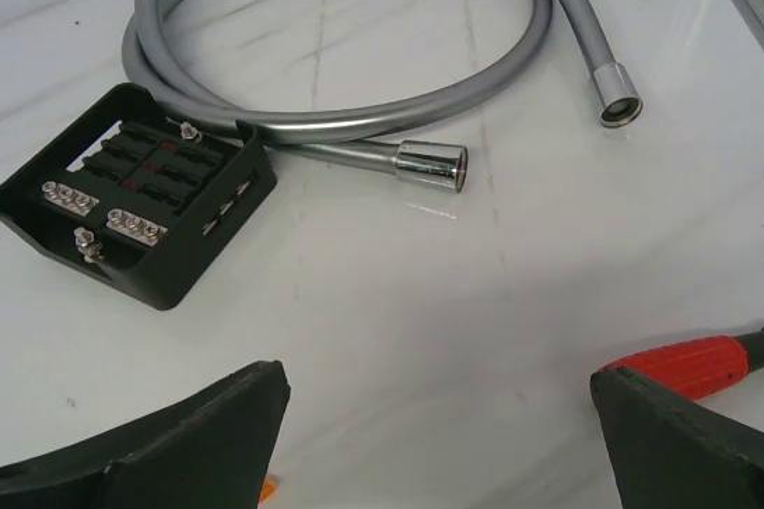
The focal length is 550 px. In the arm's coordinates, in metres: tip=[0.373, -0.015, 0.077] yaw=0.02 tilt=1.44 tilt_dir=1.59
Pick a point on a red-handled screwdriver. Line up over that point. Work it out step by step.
Red-handled screwdriver: pixel (701, 368)
Where the gripper would land: (441, 451)
Error right in the picture ≈ 0.095 m
Error up in the picture ≈ 0.023 m
Picture right, in the arm's axes = (cos(yaw), sin(yaw)) = (cos(0.02), sin(0.02)) = (1.000, 0.020)
Picture up, in the arm's axes = (-sin(yaw), cos(yaw)) = (-0.020, 1.000)
Move = error right * picture right + error up * picture up = 0.095 * (1.000, 0.020) + 0.023 * (-0.020, 1.000) = (0.095, 0.025) m
Target = tip + move = (0.373, -0.015) + (0.095, 0.025) = (0.468, 0.010) m
Distance to move = sqrt(0.095^2 + 0.025^2) = 0.098 m
Lined up before moving (within 0.02 m)? 0.098 >= 0.02, so no
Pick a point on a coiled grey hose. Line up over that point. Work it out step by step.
Coiled grey hose: pixel (330, 134)
Where the gripper would land: (441, 451)
Error right in the picture ≈ -0.054 m
Error up in the picture ≈ 0.149 m
Picture right, in the arm's axes = (cos(yaw), sin(yaw)) = (cos(0.02), sin(0.02)) = (1.000, 0.020)
Picture up, in the arm's axes = (-sin(yaw), cos(yaw)) = (-0.020, 1.000)
Move = error right * picture right + error up * picture up = -0.054 * (1.000, 0.020) + 0.149 * (-0.020, 1.000) = (-0.057, 0.148) m
Target = tip + move = (0.373, -0.015) + (-0.057, 0.148) = (0.316, 0.133) m
Distance to move = sqrt((-0.057)^2 + 0.148^2) = 0.159 m
Lined up before moving (within 0.02 m)? 0.159 >= 0.02, so no
